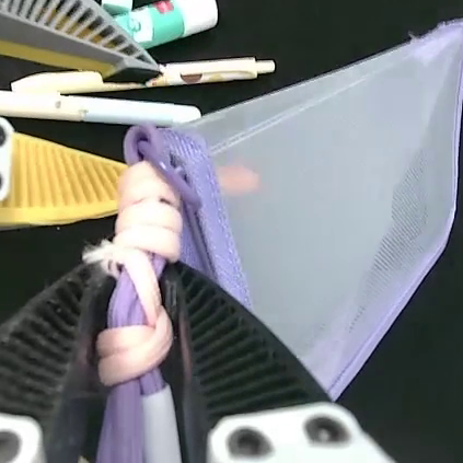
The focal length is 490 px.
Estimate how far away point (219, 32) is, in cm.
28.8
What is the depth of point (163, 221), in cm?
11.5
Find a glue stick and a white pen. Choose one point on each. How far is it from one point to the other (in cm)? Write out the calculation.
Glue stick: pixel (189, 13), depth ≈ 26.4 cm
White pen: pixel (54, 106), depth ≈ 25.2 cm
Offset across the image ≈ 8.6 cm
Depth offset = 26.4 - 25.2 = 1.2 cm
Straight-line distance = √(offset across the image² + depth offset²) = √(8.6² + 1.2²) = 8.7 cm
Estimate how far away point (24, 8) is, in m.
0.133
